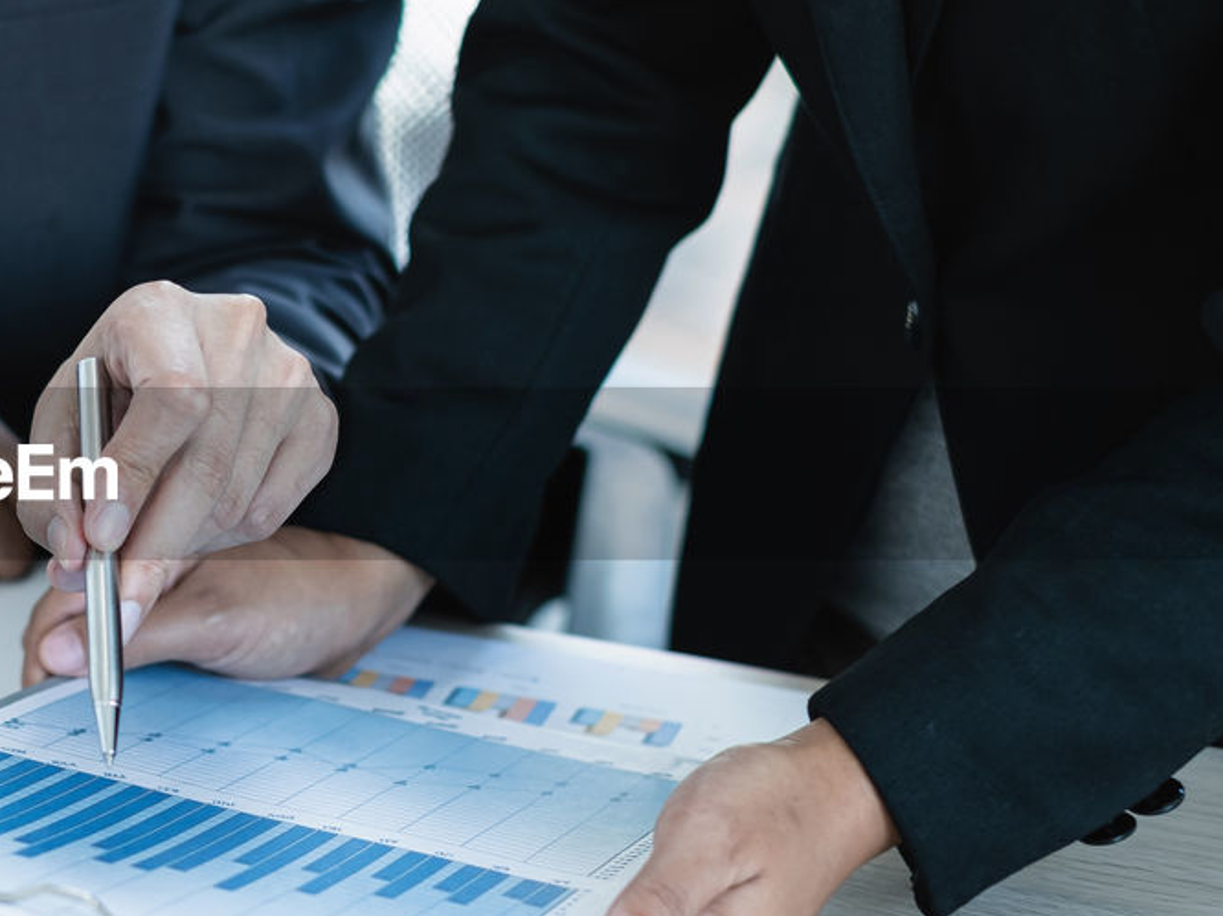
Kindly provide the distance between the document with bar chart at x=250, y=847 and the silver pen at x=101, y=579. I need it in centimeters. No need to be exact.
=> About 10 cm
